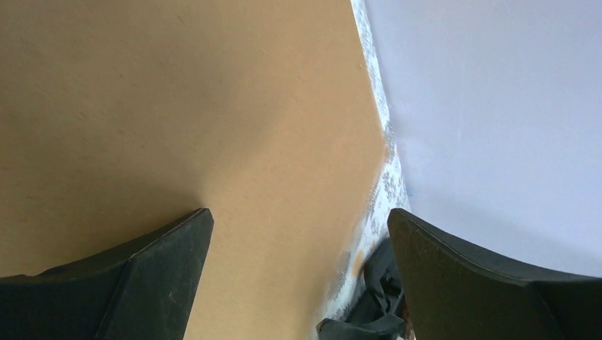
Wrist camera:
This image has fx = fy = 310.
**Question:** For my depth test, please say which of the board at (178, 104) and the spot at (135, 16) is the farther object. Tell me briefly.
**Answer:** The board at (178, 104), I'd say.

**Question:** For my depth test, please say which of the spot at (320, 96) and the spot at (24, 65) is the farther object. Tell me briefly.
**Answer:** The spot at (320, 96), I'd say.

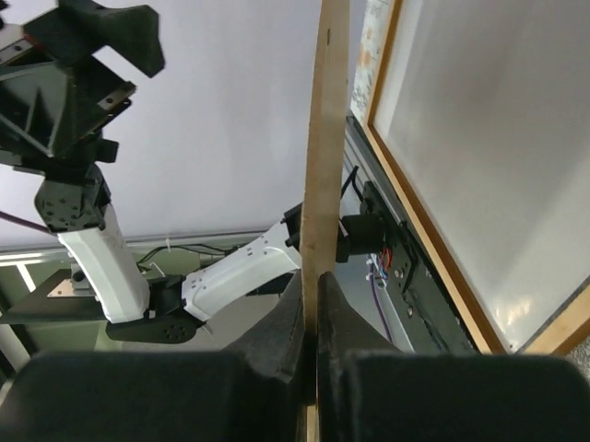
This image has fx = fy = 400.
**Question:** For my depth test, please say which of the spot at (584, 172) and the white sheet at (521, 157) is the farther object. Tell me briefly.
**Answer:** The white sheet at (521, 157), I'd say.

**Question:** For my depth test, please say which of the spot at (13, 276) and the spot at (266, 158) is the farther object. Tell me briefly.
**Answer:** The spot at (13, 276), I'd say.

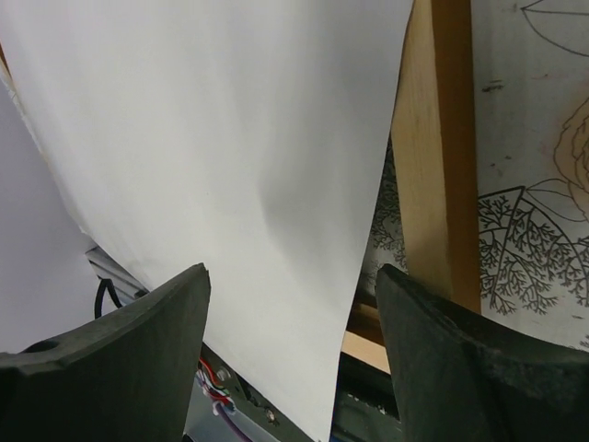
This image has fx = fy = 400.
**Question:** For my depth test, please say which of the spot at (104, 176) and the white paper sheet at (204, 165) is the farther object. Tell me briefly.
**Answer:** The spot at (104, 176), I'd say.

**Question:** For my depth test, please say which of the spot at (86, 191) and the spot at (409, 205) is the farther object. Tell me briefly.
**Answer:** The spot at (86, 191), I'd say.

